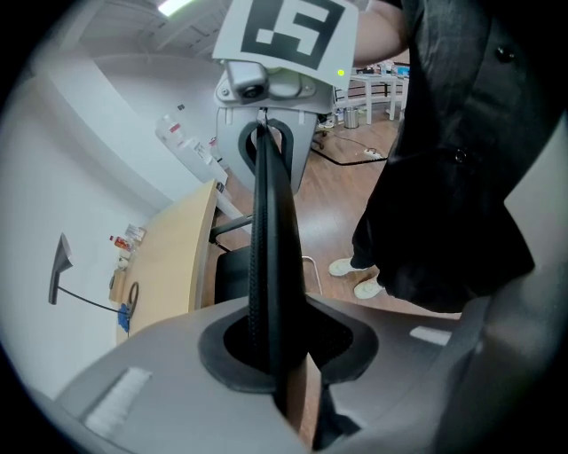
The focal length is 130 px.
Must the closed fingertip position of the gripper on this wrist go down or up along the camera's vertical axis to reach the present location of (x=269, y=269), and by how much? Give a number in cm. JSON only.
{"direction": "up", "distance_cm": 2.9}

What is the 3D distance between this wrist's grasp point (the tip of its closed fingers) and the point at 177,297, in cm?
47.4

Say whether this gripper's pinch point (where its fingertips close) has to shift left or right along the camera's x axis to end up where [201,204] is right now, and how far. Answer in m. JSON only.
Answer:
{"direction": "left", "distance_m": 0.384}

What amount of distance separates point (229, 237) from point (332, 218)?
1115mm

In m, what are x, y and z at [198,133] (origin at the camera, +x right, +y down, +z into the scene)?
(-1.642, -1.782, 2.003)

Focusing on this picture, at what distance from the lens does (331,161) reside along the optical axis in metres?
1.448

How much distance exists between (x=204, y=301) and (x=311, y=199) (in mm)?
1534

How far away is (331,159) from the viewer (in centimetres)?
147.3

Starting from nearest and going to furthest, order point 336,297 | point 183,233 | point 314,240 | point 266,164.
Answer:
point 266,164, point 183,233, point 336,297, point 314,240

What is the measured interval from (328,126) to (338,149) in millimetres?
749

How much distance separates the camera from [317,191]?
1302mm

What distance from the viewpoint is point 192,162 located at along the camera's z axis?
5.056 ft

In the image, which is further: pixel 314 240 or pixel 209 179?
pixel 209 179

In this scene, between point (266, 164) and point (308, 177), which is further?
point (308, 177)

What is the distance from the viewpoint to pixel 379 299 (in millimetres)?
725

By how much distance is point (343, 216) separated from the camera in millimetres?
1085

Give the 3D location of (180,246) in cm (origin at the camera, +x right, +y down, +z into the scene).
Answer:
(-41.9, 8.5, 46.1)

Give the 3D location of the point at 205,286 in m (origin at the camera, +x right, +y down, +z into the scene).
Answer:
(-0.844, 0.668, 1.245)

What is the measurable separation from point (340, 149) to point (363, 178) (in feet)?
1.998

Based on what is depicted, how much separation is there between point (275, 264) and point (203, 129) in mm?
3388

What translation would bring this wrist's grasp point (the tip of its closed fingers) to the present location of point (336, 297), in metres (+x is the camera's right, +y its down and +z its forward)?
(0.366, 0.454, 0.719)

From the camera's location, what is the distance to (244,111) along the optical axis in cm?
9.1

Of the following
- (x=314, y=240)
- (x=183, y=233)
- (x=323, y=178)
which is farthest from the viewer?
(x=323, y=178)

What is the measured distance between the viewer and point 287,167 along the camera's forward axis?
0.134 m

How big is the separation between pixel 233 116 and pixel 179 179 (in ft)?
5.380

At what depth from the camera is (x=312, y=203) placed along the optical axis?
125.0 centimetres

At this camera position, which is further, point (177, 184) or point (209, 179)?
point (209, 179)
